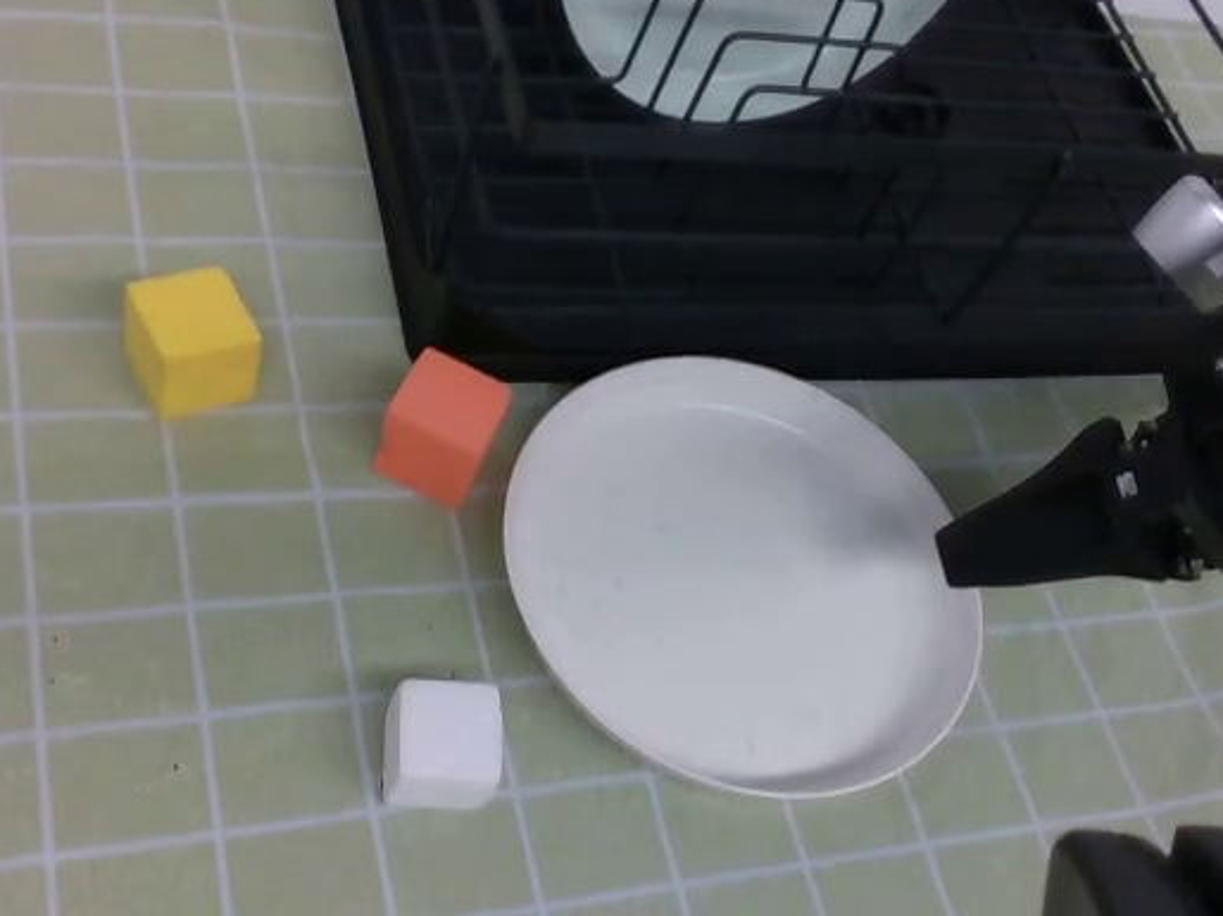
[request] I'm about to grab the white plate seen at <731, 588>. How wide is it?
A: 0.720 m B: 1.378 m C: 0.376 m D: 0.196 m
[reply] D
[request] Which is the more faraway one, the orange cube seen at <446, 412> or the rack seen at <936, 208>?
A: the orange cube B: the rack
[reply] B
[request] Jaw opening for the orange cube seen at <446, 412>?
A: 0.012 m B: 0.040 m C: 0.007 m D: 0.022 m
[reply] B
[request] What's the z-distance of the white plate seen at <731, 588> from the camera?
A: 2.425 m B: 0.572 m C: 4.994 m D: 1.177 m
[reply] B
